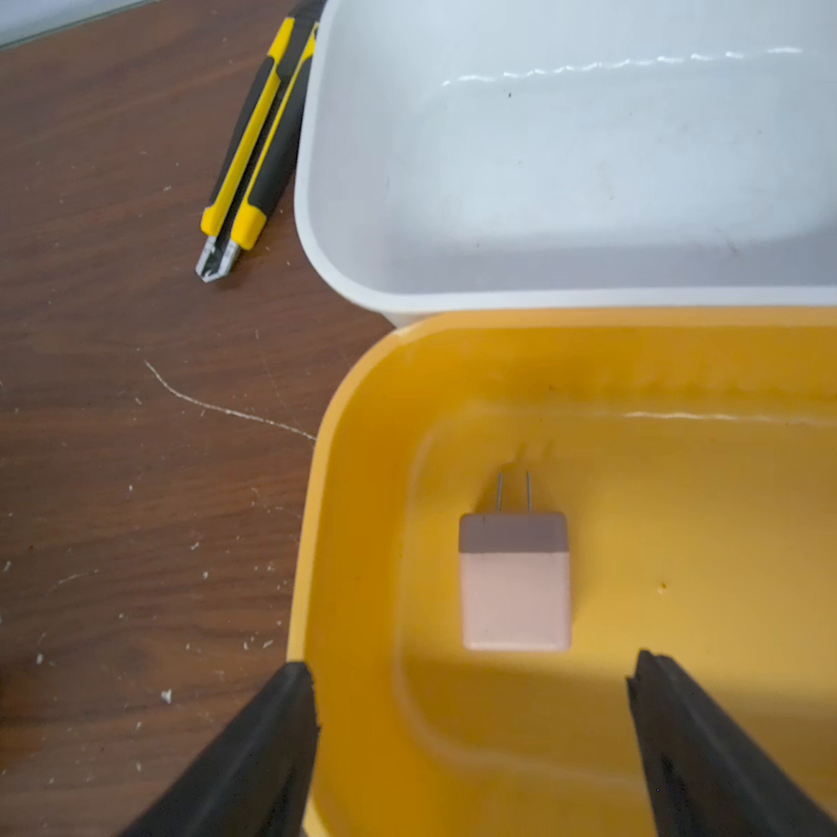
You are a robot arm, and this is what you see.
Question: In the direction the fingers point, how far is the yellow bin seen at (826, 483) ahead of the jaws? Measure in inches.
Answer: 3.8 in.

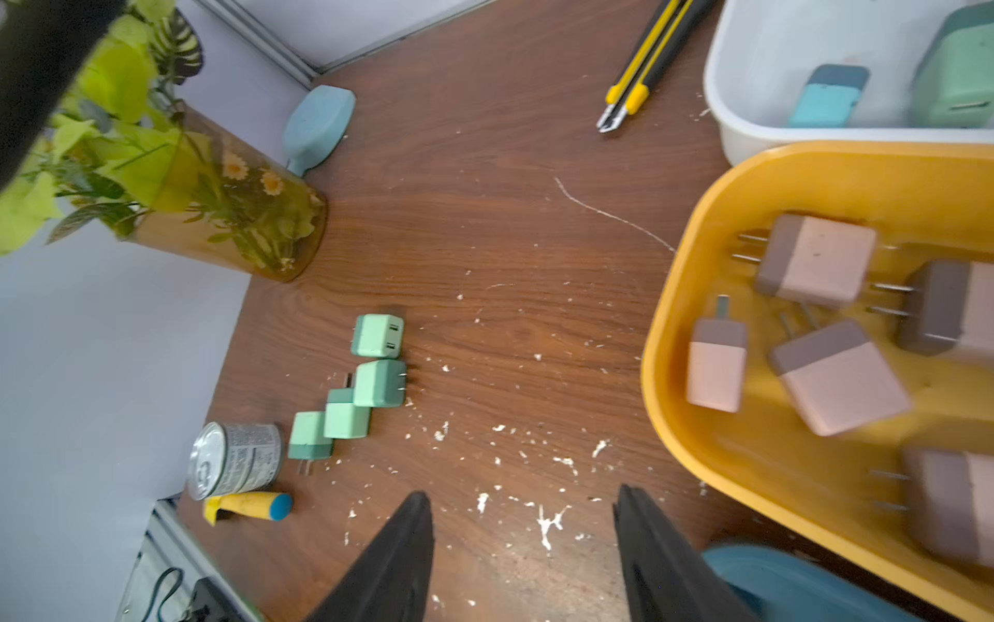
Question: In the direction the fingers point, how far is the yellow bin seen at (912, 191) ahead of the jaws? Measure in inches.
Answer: 4.4 in.

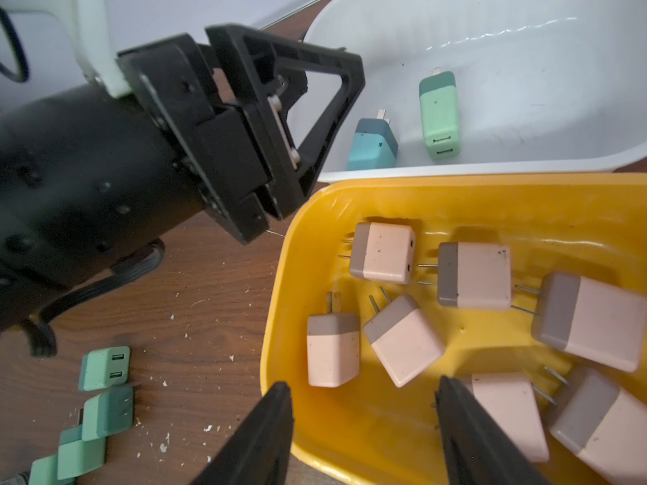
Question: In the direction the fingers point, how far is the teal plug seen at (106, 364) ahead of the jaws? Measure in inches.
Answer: 6.5 in.

